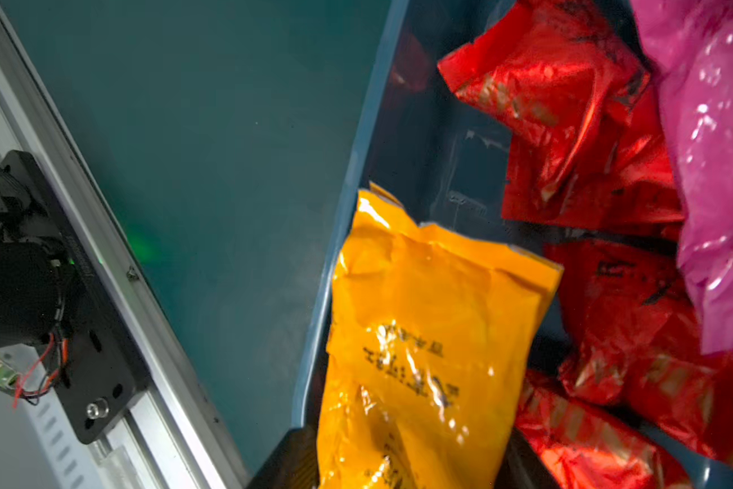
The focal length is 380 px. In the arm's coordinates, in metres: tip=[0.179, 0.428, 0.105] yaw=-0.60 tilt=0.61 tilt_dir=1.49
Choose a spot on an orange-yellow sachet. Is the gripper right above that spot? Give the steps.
Orange-yellow sachet: pixel (418, 354)
Going straight down, the gripper lands at: (383, 460)
Error right in the image ≈ 0.010 m
Error up in the image ≈ 0.026 m
Image right, in the arm's axes = (cos(yaw), sin(yaw)) = (cos(-0.60), sin(-0.60)) = (0.825, -0.565)
Image up, in the arm's axes = (-sin(yaw), cos(yaw)) = (0.565, 0.825)
Move = error right · image right + error up · image up = 0.010 · (0.825, -0.565) + 0.026 · (0.565, 0.825) = (0.023, 0.016) m
Target = tip + move = (0.179, 0.428) + (0.023, 0.016) = (0.202, 0.444) m
Length of the move = √(0.023² + 0.016²) = 0.028 m
Lined up (within 0.02 m)? 0.028 ≥ 0.02, so no
